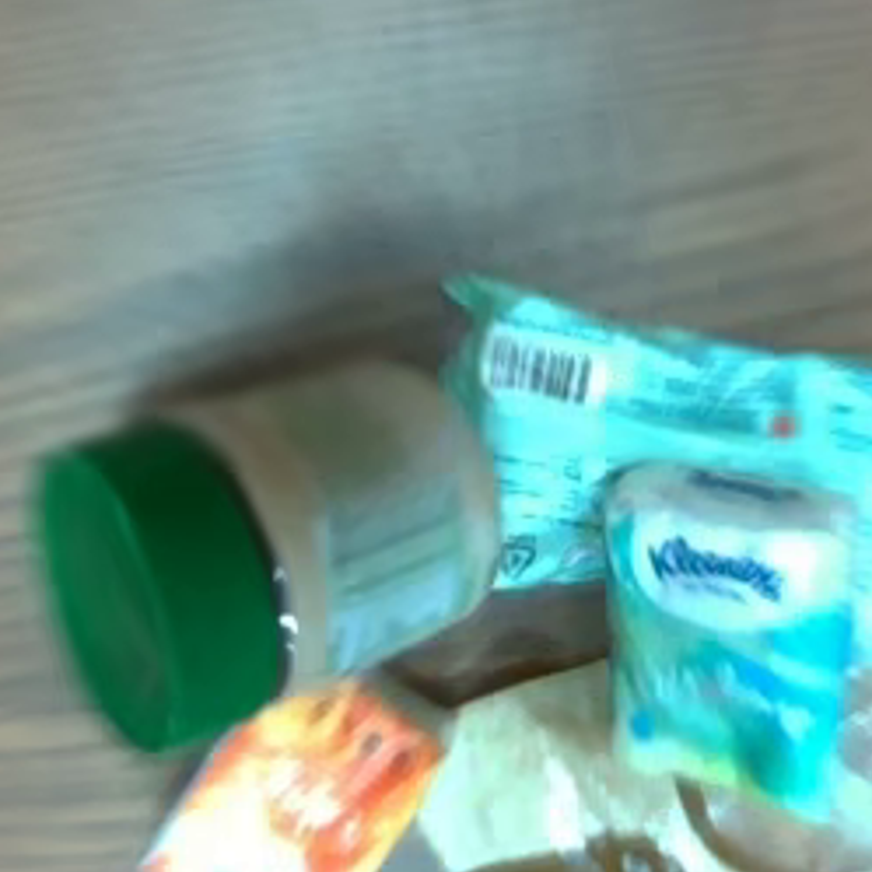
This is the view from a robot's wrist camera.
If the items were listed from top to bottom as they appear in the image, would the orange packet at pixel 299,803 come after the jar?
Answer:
yes
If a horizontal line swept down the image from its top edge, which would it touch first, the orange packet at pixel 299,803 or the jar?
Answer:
the jar
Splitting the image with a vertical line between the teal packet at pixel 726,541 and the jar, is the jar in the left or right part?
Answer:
left
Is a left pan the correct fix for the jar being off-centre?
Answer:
yes
